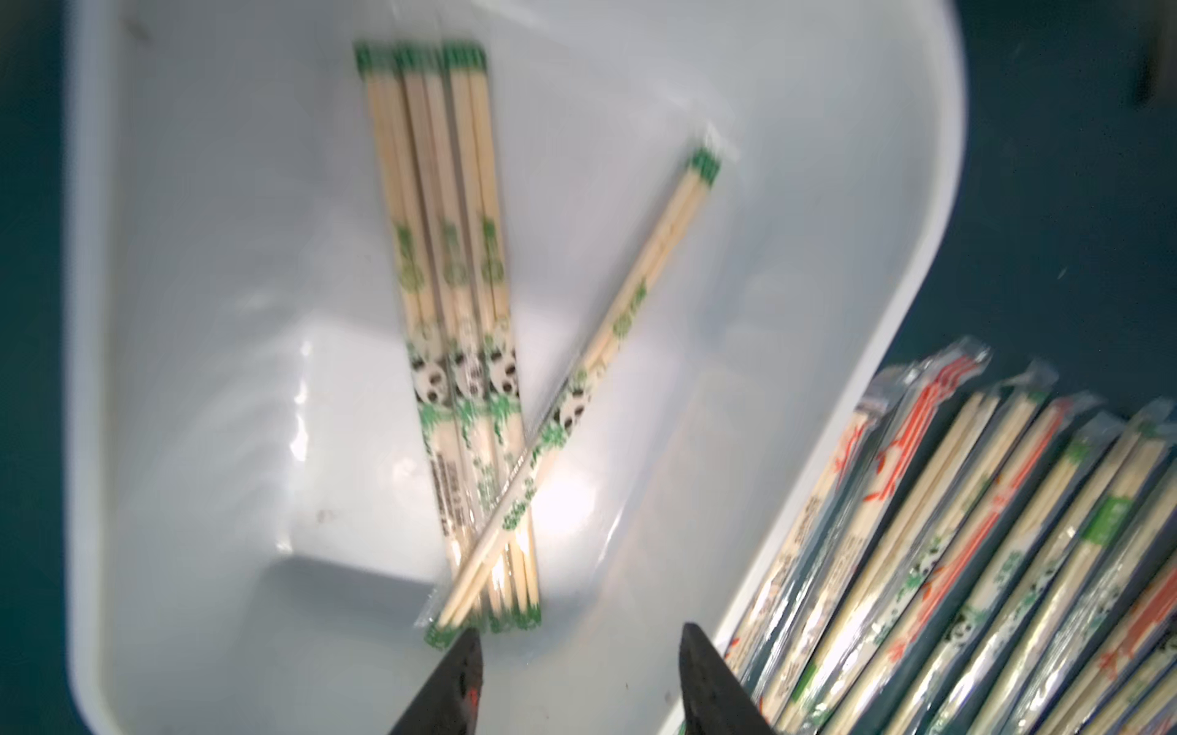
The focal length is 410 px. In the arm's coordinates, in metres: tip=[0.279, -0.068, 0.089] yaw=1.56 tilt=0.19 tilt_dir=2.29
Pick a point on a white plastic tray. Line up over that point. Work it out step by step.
White plastic tray: pixel (255, 539)
Where the gripper would land: (555, 453)
Error right in the picture ≈ -0.115 m
Error up in the picture ≈ -0.022 m
Picture right, in the arm's axes = (cos(yaw), sin(yaw)) = (cos(1.56), sin(1.56)) = (0.011, 1.000)
Picture up, in the arm's axes = (-sin(yaw), cos(yaw)) = (-1.000, 0.011)
Move = error right × picture right + error up × picture up = -0.115 × (0.011, 1.000) + (-0.022) × (-1.000, 0.011) = (0.021, -0.115) m
New position = tip + move = (0.279, -0.068) + (0.021, -0.115) = (0.300, -0.183) m
Length of the move = √(0.021² + (-0.115)²) = 0.117 m
Lined up before moving (within 0.02 m)? 0.117 ≥ 0.02, so no
